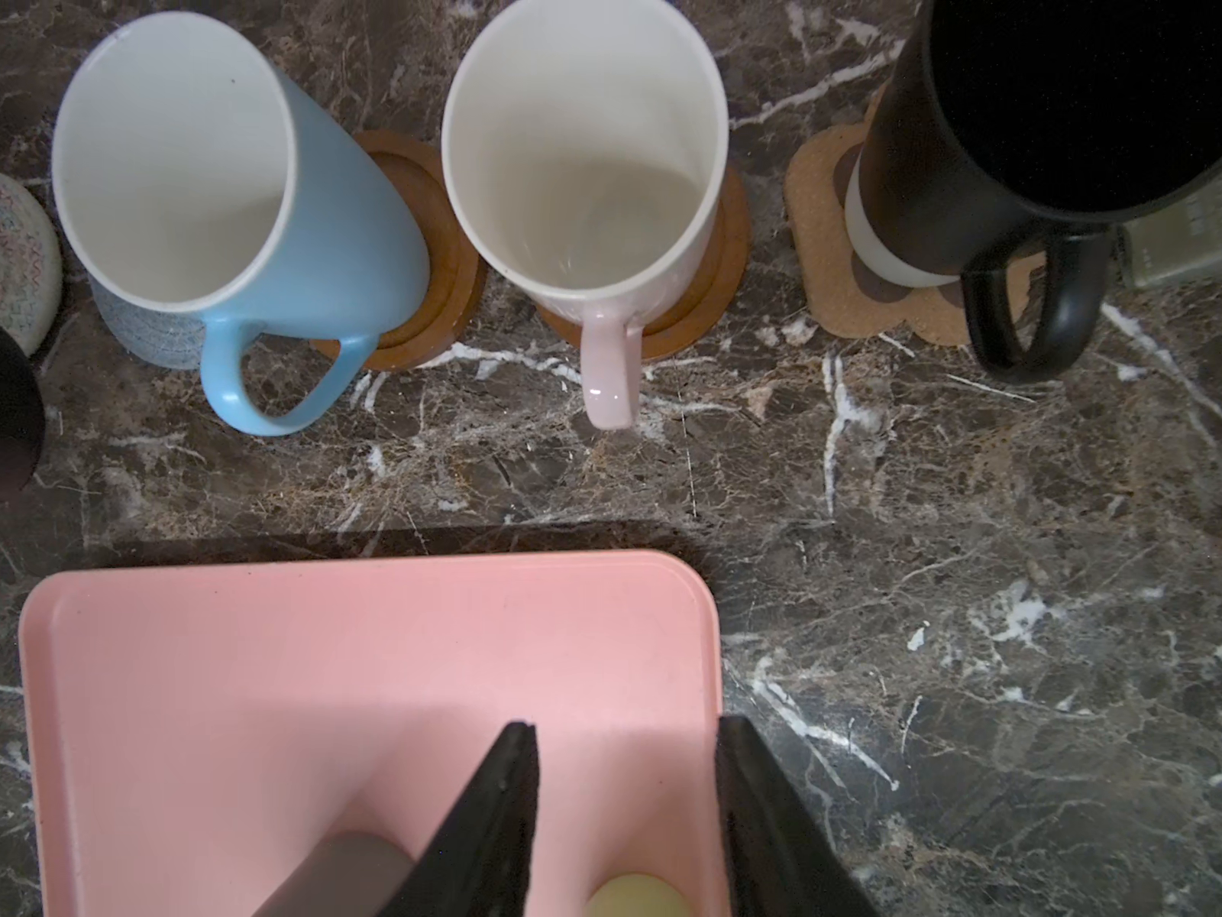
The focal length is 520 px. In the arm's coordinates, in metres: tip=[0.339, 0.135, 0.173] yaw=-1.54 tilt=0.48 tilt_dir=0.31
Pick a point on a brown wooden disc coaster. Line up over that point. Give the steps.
Brown wooden disc coaster: pixel (692, 316)
Where the gripper would land: (666, 566)
Error right in the picture ≈ 0.012 m
Error up in the picture ≈ 0.110 m
Picture right, in the arm's axes = (cos(yaw), sin(yaw)) = (cos(-1.54), sin(-1.54)) = (0.031, -1.000)
Picture up, in the arm's axes = (-sin(yaw), cos(yaw)) = (1.000, 0.031)
Move = error right · picture right + error up · picture up = 0.012 · (0.031, -1.000) + 0.110 · (1.000, 0.031) = (0.110, -0.009) m
Goal = tip + move = (0.339, 0.135) + (0.110, -0.009) = (0.449, 0.126) m
Length of the move = √(0.110² + (-0.009)²) = 0.110 m
Lined up already (within 0.02 m)? 0.110 ≥ 0.02, so no
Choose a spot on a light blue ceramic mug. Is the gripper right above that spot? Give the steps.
Light blue ceramic mug: pixel (228, 212)
Where the gripper would land: (666, 566)
Error right in the picture ≈ -0.174 m
Error up in the picture ≈ 0.141 m
Picture right, in the arm's axes = (cos(yaw), sin(yaw)) = (cos(-1.54), sin(-1.54)) = (0.031, -1.000)
Picture up, in the arm's axes = (-sin(yaw), cos(yaw)) = (1.000, 0.031)
Move = error right · picture right + error up · picture up = -0.174 · (0.031, -1.000) + 0.141 · (1.000, 0.031) = (0.136, 0.178) m
Goal = tip + move = (0.339, 0.135) + (0.136, 0.178) = (0.475, 0.313) m
Length of the move = √(0.136² + 0.178²) = 0.224 m
Lined up (within 0.02 m)? 0.224 ≥ 0.02, so no
